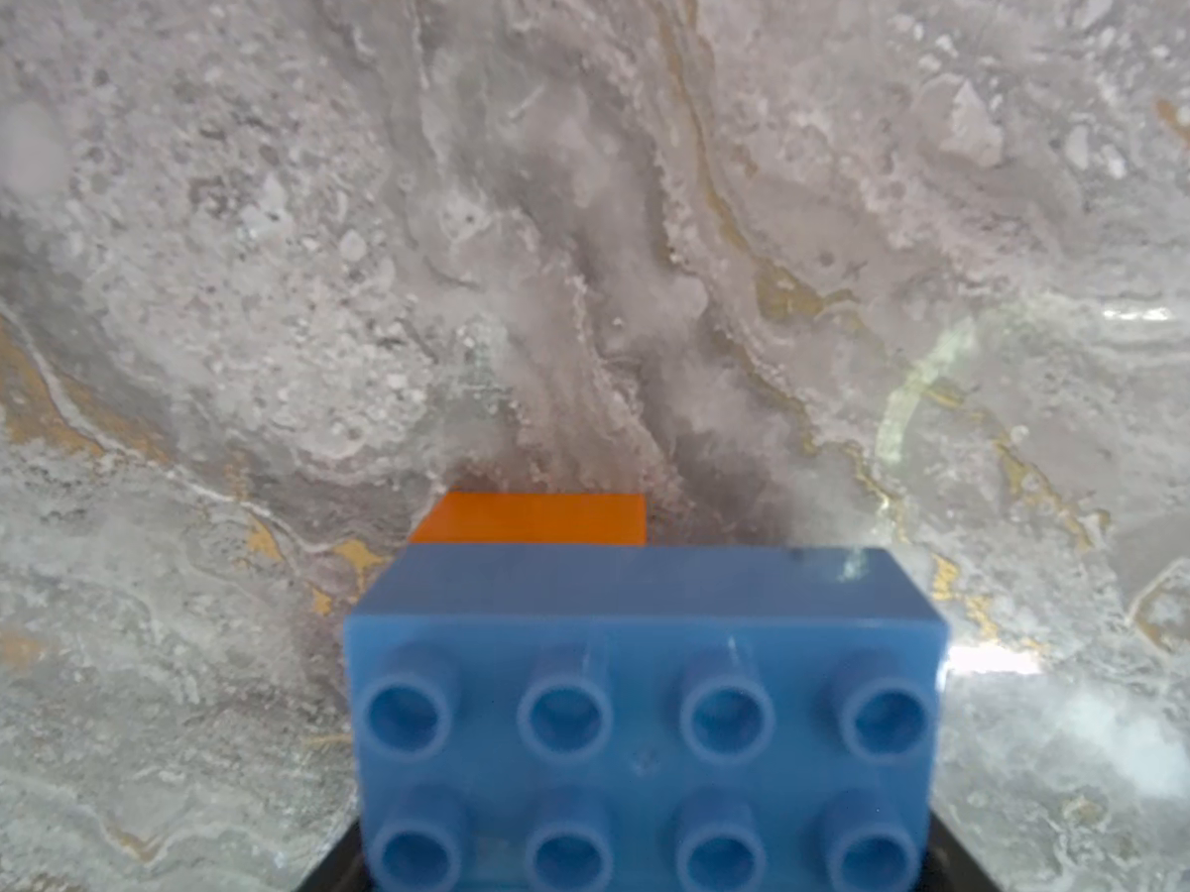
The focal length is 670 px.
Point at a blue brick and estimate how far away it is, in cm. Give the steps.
Position in the image: (649, 726)
Edge pixels: (362, 793), (927, 793)
Size in the image = 927 - 362 = 565 px
Actual size ≈ 6.1 cm
Distance = focal length × actual size / size in the image = 670 × 6.1 / 565 = 7.2 cm
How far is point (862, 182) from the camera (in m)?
0.096
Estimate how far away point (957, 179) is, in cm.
9.6
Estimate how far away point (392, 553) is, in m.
0.108
